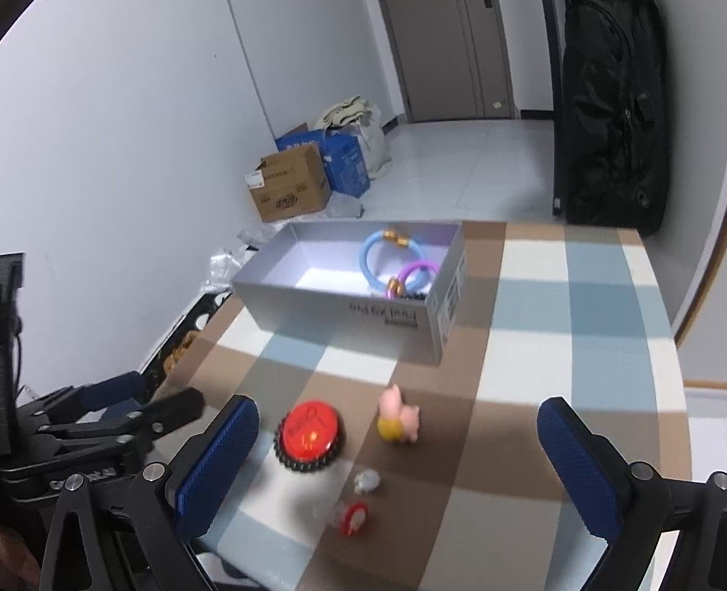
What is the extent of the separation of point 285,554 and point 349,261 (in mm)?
266

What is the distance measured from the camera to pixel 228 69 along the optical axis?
3.342 ft

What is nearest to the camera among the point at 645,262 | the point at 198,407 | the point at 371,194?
the point at 198,407

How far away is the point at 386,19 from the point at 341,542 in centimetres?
272.4

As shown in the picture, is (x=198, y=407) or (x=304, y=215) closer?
(x=198, y=407)

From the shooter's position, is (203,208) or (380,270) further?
(203,208)

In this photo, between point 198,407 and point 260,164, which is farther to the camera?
point 260,164

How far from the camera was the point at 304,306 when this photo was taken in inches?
9.91

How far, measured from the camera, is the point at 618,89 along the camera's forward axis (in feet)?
0.871

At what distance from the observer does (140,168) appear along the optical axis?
830mm

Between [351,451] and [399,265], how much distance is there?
0.570ft

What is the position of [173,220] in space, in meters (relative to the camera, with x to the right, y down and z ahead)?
(-0.643, -0.250, 0.976)

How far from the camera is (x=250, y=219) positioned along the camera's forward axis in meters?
1.276

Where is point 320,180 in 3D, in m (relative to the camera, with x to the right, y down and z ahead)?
(-0.167, -0.428, 1.199)

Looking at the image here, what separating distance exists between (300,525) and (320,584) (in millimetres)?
40

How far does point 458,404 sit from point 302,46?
180.6 cm

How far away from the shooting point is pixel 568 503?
130 millimetres

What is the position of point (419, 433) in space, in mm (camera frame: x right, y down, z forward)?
(34, 87, 196)

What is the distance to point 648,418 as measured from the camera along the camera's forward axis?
141mm

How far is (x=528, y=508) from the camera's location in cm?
13.7

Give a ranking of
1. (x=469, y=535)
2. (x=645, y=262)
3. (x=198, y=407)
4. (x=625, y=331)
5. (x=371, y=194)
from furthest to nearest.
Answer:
(x=371, y=194) → (x=645, y=262) → (x=625, y=331) → (x=198, y=407) → (x=469, y=535)

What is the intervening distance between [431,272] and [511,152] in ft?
5.241

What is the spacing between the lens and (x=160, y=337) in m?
0.970
